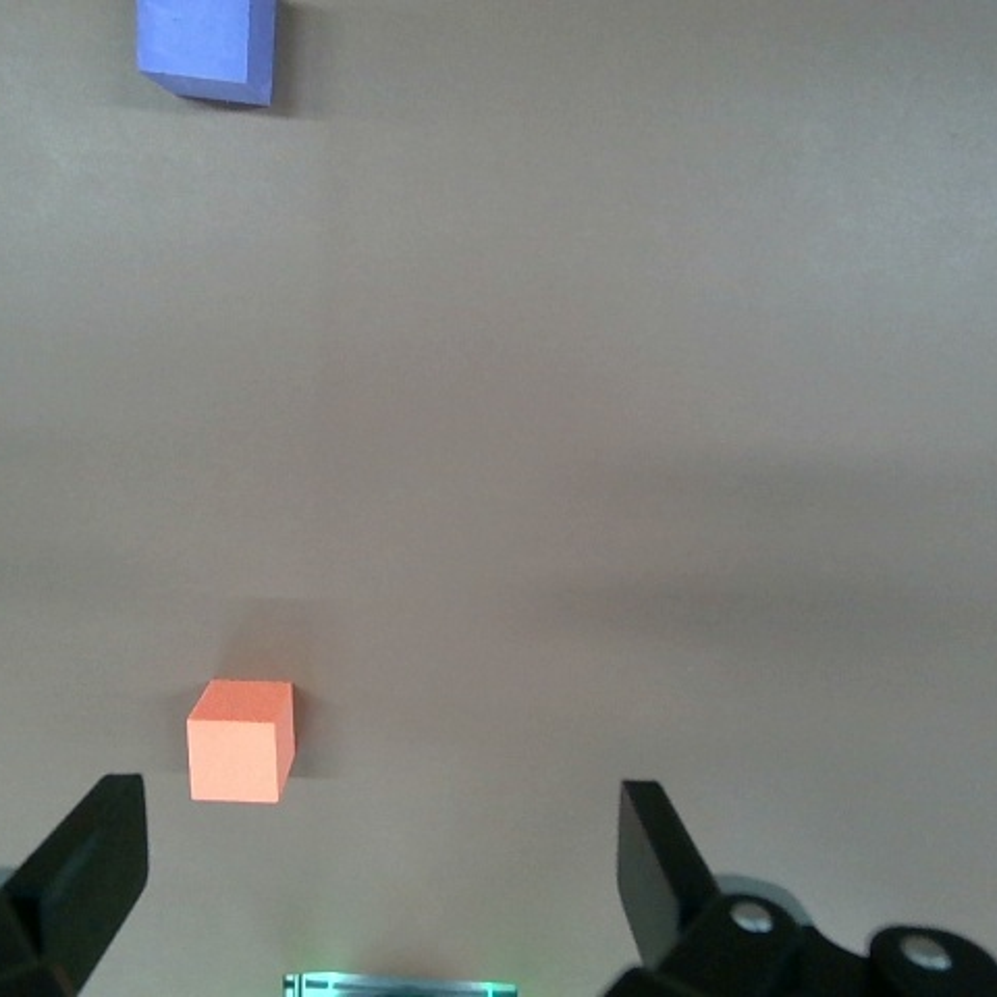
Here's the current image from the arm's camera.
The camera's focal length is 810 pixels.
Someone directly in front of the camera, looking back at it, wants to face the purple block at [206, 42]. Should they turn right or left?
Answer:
right
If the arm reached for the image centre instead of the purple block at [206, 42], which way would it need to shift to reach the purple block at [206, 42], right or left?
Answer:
left
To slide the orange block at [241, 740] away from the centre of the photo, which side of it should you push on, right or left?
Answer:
right
